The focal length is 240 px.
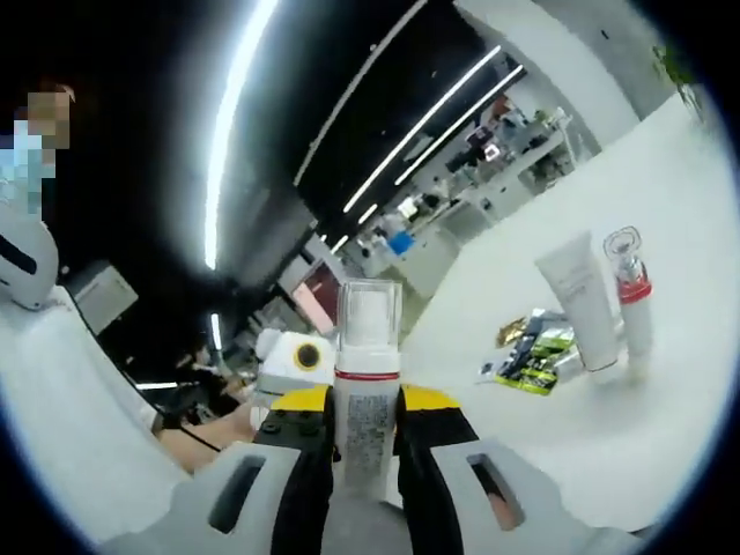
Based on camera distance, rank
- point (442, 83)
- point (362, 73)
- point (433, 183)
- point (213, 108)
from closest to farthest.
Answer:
point (213, 108), point (362, 73), point (442, 83), point (433, 183)

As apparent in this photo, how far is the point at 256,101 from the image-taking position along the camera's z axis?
185.0 centimetres

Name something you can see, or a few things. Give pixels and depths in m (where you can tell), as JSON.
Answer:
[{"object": "green sachet", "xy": [526, 348], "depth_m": 0.329}, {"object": "white tube", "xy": [575, 302], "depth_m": 0.160}, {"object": "red-banded bottle", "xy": [631, 294]}, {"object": "white table", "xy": [648, 438]}]

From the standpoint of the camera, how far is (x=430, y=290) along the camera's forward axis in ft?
9.788

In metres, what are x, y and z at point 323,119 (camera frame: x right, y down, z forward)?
(-0.533, -2.009, 2.590)

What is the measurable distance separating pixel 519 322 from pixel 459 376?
0.518 feet

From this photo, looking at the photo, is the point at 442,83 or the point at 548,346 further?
the point at 442,83

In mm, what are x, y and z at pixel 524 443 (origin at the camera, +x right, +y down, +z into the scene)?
(189, 196, 197)

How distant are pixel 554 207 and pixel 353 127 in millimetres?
3611

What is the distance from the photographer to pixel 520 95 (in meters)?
2.829

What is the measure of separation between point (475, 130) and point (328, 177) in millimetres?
2972

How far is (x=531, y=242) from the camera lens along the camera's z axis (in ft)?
2.036

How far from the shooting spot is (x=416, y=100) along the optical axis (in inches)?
127.53

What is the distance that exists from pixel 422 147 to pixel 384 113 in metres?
1.278

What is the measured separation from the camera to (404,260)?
9.968 ft

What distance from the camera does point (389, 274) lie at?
3584mm

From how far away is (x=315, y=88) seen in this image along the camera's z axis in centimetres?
211.3

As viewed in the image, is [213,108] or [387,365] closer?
[387,365]
